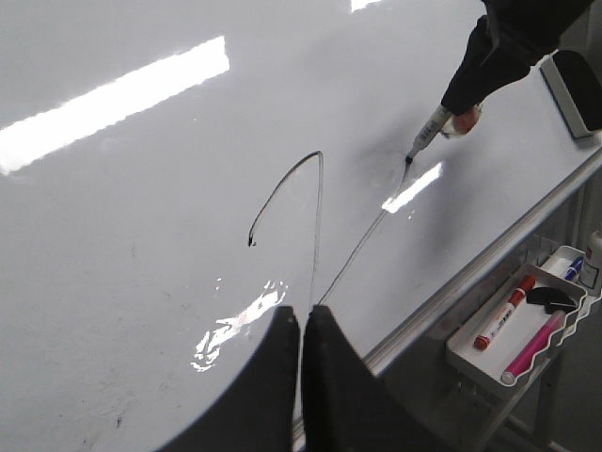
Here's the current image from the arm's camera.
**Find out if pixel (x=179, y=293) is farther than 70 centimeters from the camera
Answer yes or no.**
No

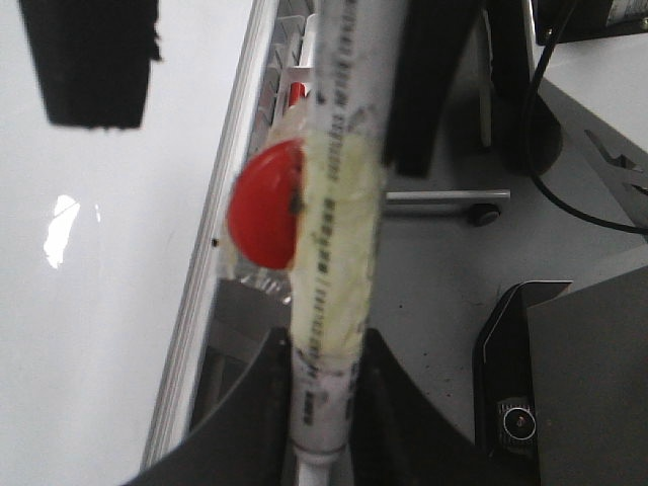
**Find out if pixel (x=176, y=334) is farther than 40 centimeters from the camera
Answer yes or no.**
No

